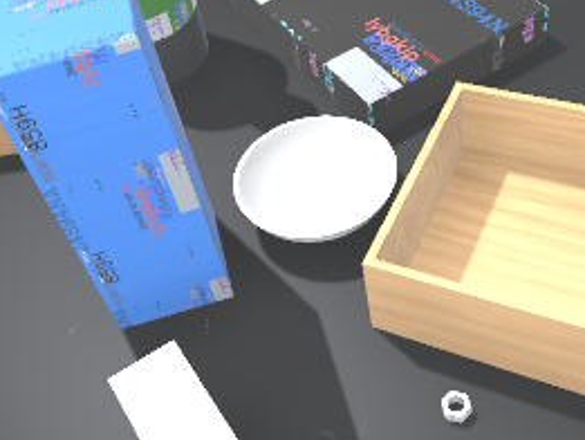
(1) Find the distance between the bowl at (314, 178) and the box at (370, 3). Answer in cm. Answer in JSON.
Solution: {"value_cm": 14.7}
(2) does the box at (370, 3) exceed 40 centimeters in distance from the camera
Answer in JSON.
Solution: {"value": true}
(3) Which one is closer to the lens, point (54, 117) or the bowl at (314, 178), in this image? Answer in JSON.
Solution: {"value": "point (54, 117)"}
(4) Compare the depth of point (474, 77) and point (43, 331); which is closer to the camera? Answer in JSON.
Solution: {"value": "point (43, 331)"}
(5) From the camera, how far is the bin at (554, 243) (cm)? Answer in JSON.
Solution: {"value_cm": 46.3}
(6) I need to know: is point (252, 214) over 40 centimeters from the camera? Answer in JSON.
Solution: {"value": true}
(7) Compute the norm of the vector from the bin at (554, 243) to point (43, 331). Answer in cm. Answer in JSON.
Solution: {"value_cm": 29.8}
